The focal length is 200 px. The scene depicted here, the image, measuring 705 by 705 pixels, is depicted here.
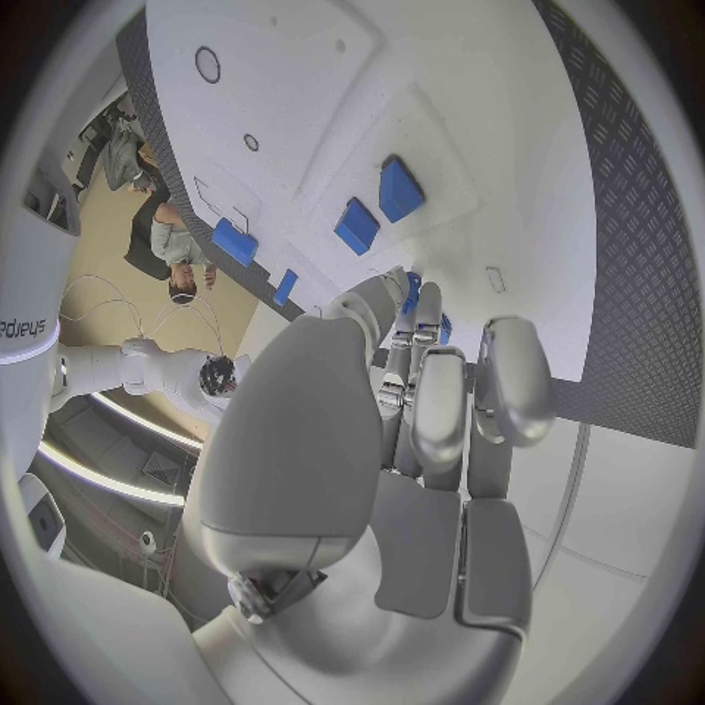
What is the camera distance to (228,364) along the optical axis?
34.4cm

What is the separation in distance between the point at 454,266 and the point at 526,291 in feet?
0.16

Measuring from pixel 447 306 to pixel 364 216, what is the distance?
91 millimetres

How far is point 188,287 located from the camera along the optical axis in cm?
119.5

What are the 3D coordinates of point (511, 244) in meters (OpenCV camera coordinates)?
(0.080, -0.045, 0.079)

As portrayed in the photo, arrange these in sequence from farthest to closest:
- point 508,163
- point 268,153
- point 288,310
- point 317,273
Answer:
point 288,310
point 317,273
point 268,153
point 508,163

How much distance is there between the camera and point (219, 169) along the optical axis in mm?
125

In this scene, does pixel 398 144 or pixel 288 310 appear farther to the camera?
pixel 288 310

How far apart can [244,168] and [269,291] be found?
0.40 meters

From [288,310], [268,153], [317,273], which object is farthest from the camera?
[288,310]

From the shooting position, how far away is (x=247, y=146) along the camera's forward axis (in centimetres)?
9.3

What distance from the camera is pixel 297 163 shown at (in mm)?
96

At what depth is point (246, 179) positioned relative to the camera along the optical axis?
132mm

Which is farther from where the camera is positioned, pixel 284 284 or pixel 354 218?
pixel 284 284

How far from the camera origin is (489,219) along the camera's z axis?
3.00 inches

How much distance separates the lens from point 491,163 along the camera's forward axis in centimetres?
5.5

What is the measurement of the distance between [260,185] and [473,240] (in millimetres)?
161

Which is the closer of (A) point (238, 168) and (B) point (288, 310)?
(A) point (238, 168)

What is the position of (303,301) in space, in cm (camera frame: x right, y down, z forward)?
(-8.7, -6.9, 31.7)

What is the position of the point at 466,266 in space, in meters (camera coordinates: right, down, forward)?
(0.069, -0.044, 0.109)

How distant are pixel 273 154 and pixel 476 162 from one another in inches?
4.48

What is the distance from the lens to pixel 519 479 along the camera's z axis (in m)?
0.57

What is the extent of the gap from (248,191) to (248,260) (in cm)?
11.1
